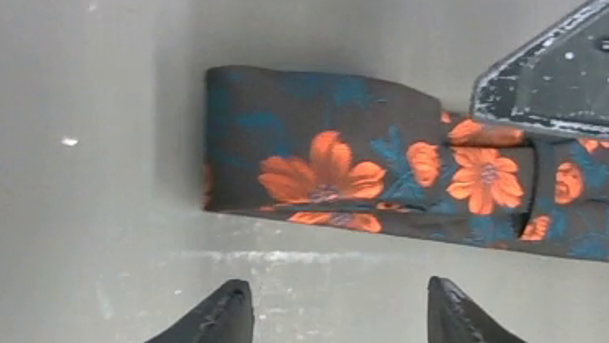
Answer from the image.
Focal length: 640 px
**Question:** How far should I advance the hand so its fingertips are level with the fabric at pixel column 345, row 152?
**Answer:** Still 7.7 cm.

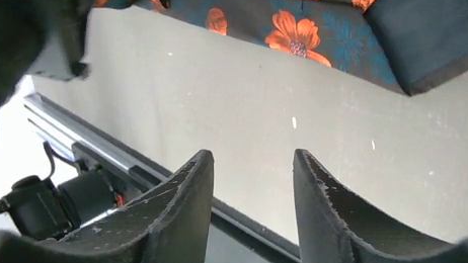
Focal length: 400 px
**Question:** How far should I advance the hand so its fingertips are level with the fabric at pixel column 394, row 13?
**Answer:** Still 8.7 cm.

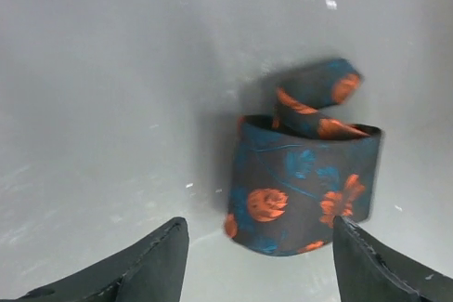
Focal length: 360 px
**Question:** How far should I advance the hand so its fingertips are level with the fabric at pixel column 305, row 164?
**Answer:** Still 5.3 cm.

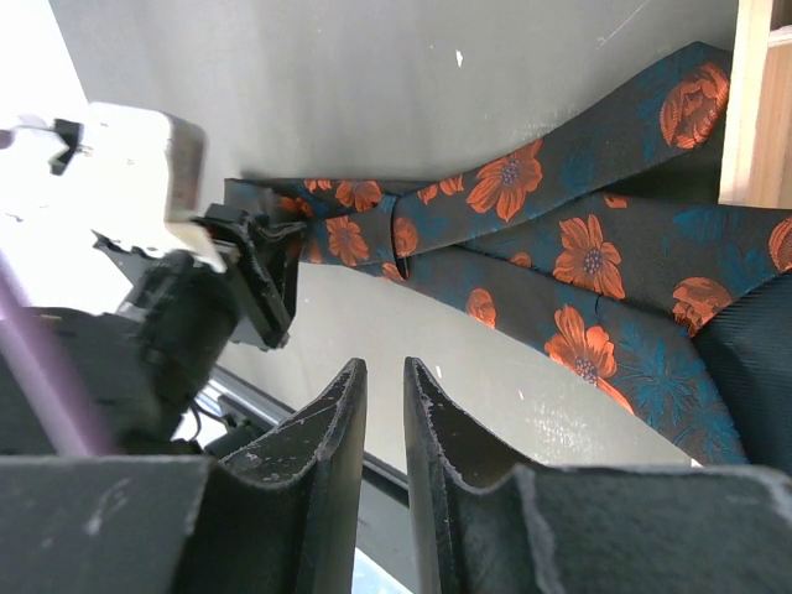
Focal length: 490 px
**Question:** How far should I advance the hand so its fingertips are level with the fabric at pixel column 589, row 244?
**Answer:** Still 5.2 cm.

